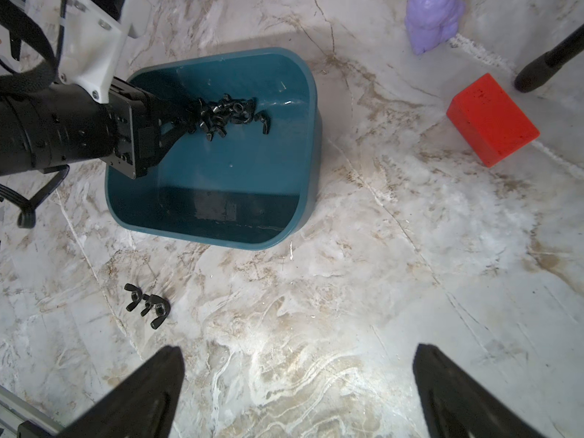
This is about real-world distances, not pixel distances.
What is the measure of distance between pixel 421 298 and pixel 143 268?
344mm

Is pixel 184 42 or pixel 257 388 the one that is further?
pixel 184 42

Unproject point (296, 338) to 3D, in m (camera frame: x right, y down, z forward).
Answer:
(0.005, 0.115, 0.256)

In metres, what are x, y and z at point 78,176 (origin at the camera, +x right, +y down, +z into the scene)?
(-0.346, -0.065, 0.409)

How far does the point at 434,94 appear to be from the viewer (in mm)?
216

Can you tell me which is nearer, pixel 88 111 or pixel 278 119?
pixel 88 111

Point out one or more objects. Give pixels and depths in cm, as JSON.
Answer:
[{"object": "teal storage box", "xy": [220, 212], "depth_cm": 29.6}, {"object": "red block", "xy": [492, 119], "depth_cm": 17.5}]

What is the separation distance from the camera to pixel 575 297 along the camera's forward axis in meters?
0.175

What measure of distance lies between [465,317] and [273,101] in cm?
26.7

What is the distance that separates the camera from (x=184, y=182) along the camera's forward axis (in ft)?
1.048

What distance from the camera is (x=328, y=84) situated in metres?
0.254

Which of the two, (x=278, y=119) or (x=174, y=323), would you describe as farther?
(x=174, y=323)

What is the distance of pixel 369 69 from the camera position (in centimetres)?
23.9

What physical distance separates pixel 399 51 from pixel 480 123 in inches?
4.06

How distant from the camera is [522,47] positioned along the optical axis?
0.631 ft

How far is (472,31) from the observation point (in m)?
0.206

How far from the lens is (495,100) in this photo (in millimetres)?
175
